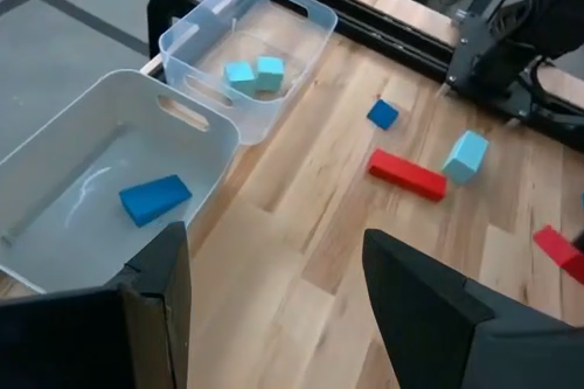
Q1. In the picture, is moving to the red bar from the centre a move away from or towards the right edge?
A1. towards

Q2. If the camera panned right, would the blue cube at pixel (x=383, y=113)'s distance from the centre of the view grow?
A2. no

Q3. Relative to the red bar, is steering to the right a move away from or toward it?
A3. toward

Q4. Which side edge of the image, right or left, would the teal block at pixel (x=466, y=154) reach if pushed sideways along the longest route out?
A4. left

